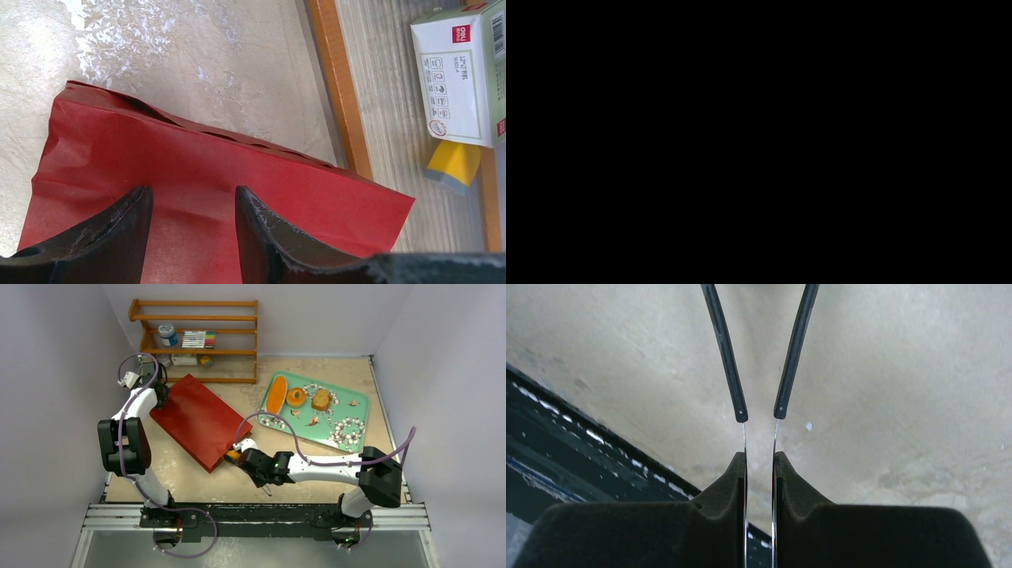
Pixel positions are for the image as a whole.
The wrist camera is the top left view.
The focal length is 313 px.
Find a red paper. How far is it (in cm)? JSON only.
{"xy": [200, 160], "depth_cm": 16.3}
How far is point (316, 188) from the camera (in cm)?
18.6
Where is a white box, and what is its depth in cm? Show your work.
Pixel: (462, 80)
Endpoints: (458, 8), (481, 145)
Apparent size = sqrt((481 - 458)^2 + (145 - 8)^2) = 139 px
Real size ≈ 11.5 cm
Distance = focal length * real size / apparent size = 313 * 11.5 / 139 = 25.9 cm
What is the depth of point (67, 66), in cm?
19.9
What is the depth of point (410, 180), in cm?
32.8
